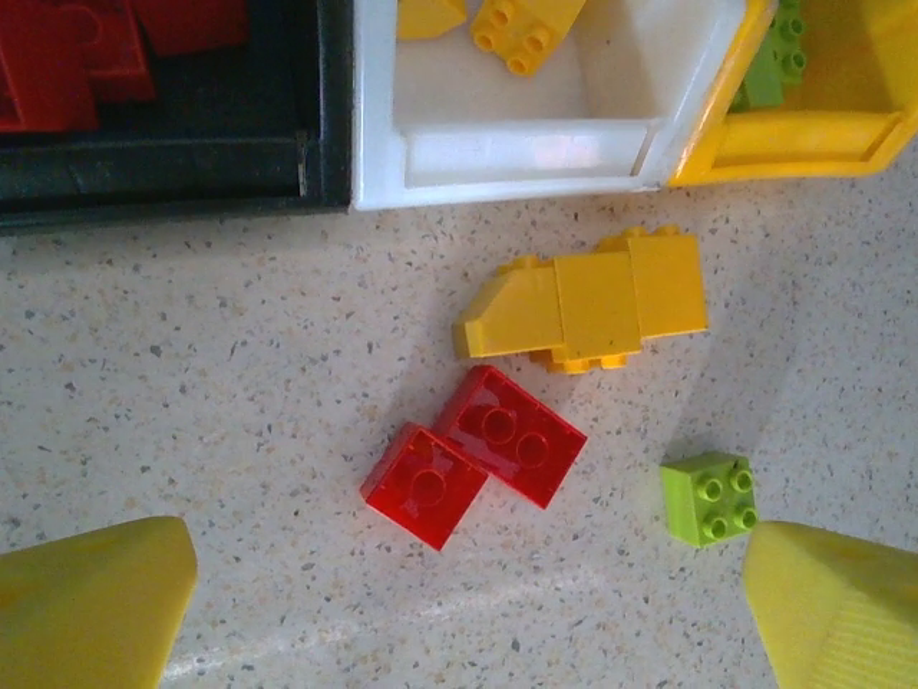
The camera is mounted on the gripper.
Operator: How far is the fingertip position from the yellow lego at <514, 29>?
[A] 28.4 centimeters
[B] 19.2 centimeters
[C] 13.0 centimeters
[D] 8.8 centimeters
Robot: B
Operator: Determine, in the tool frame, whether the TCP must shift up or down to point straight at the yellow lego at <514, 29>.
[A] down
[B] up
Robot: B
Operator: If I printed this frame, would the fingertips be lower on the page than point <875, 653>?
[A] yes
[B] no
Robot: B
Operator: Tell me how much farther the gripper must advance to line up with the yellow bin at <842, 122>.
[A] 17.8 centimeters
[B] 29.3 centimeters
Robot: A
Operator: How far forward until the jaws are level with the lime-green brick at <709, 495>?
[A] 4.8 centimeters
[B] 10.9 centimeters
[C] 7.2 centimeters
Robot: B
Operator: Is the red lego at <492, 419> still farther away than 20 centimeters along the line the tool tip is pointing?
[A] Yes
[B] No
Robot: B
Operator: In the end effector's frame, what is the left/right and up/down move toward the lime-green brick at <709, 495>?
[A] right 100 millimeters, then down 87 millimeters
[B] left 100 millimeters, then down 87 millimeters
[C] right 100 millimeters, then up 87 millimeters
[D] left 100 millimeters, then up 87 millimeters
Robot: A
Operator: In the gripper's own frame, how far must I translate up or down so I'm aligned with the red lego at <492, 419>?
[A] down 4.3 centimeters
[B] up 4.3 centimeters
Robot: A
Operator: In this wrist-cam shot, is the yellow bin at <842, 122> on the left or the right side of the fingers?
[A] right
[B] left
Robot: A
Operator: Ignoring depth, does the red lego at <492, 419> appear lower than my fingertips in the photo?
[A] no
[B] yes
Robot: A
